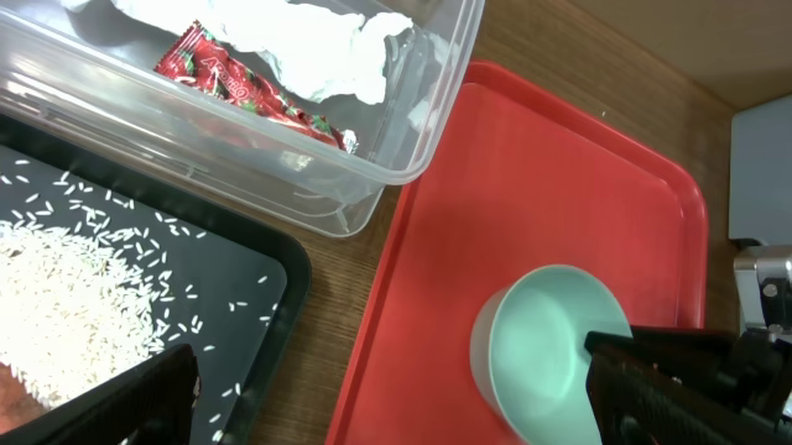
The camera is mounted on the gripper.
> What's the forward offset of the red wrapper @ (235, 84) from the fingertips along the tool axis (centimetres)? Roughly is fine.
Approx. 20 centimetres.
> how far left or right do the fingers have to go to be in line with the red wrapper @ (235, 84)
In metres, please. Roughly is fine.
Looks like 0.11 metres to the left.
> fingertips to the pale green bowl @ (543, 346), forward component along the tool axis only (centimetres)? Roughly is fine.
Estimated 16 centimetres.
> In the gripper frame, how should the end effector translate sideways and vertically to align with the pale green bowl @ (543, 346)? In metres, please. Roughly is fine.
It's 0.11 metres to the right and 0.15 metres down in the gripper's frame.
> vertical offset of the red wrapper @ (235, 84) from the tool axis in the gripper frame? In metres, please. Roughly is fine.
The gripper's vertical error to the red wrapper @ (235, 84), expressed in its own frame, is 0.04 metres up.
